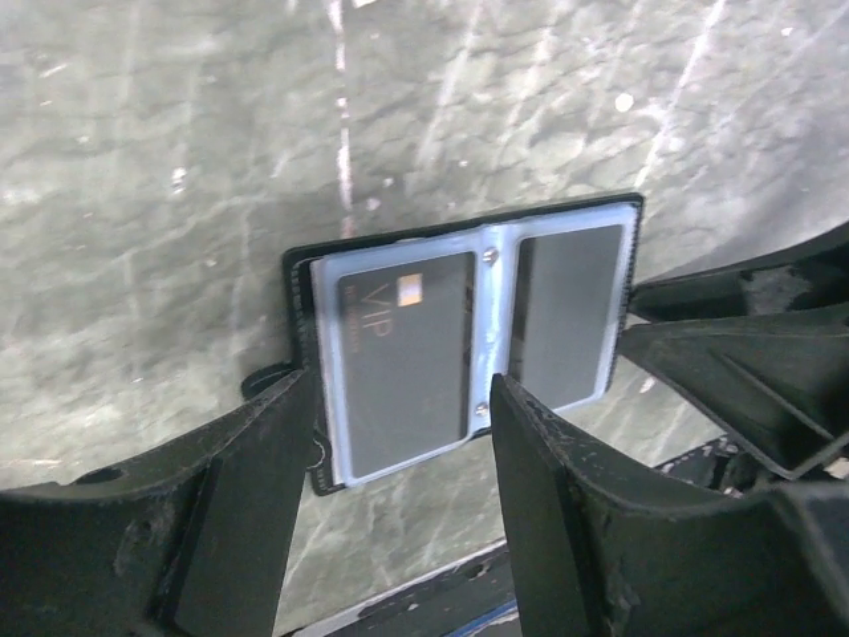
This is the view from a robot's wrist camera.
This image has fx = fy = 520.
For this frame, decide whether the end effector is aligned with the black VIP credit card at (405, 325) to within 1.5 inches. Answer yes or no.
yes

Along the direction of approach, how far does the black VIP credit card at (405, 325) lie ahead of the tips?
Roughly 1.4 inches ahead of the tips.

